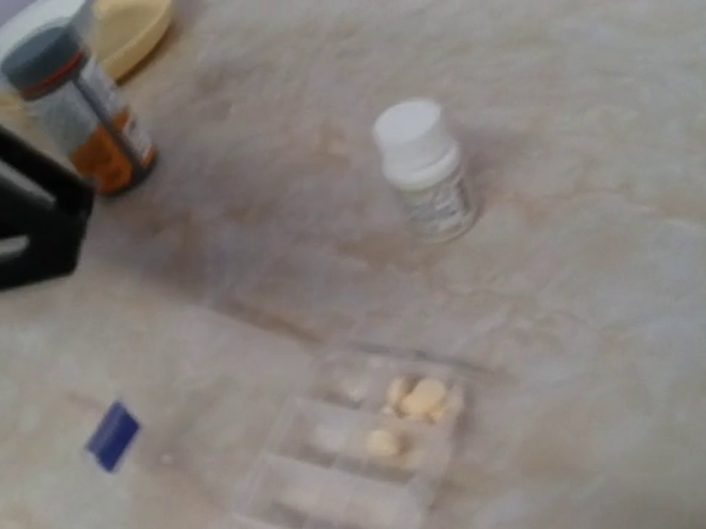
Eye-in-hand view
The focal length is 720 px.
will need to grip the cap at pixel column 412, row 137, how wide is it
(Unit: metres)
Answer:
Close to 0.029 metres.
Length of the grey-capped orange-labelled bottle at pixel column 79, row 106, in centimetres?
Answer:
About 11.5 centimetres.
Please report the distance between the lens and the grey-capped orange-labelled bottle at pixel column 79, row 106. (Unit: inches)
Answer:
About 16.0 inches.
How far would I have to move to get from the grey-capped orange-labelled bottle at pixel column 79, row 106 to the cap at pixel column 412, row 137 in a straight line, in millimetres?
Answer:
About 230 millimetres apart.
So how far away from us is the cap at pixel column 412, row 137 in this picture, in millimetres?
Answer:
The camera is 285 millimetres from the cap at pixel column 412, row 137.
